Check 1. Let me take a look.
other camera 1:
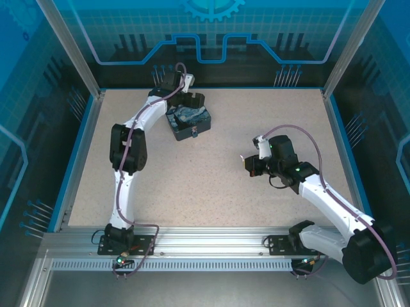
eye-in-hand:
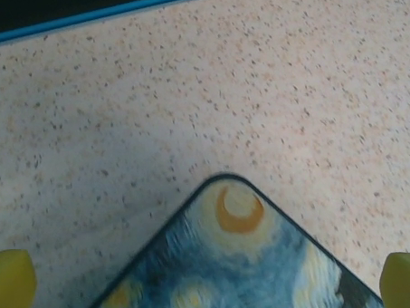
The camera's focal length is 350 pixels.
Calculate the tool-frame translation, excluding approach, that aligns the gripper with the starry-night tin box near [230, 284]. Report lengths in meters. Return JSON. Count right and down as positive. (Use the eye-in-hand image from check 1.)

{"right_m": 0.009, "down_m": 0.034}

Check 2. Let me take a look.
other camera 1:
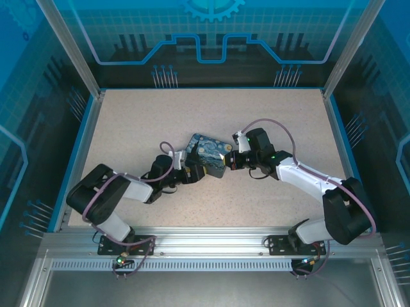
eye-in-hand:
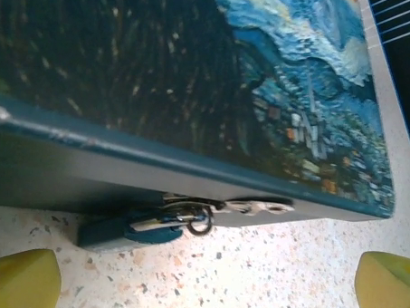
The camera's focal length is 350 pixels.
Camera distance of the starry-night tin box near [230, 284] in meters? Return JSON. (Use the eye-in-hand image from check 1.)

{"answer_m": 0.130}

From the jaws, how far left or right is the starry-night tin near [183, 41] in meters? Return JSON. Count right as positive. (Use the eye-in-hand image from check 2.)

{"right_m": -0.004}

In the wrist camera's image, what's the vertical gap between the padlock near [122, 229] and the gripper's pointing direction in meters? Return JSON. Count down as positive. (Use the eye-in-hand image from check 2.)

{"down_m": -0.004}

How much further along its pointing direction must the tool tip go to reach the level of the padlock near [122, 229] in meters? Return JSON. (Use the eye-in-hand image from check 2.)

{"answer_m": 0.011}

